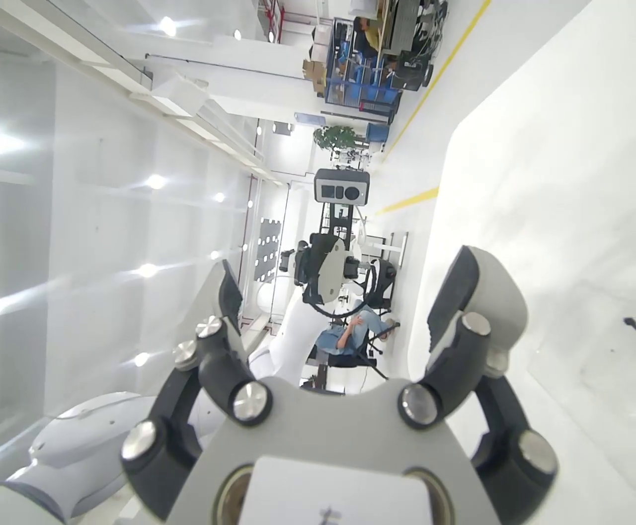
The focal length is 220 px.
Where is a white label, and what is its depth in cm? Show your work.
Position in the image: (285, 491)
Edge pixels: (248, 490), (426, 490)
Apparent span = 426 − 248 = 178 px
True span ≈ 3.6 cm
Depth = focal length × true span / apparent span = 220 × 3.6 / 178 = 4.4 cm
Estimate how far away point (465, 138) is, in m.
0.47
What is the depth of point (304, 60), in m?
4.12
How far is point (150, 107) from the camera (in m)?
4.28
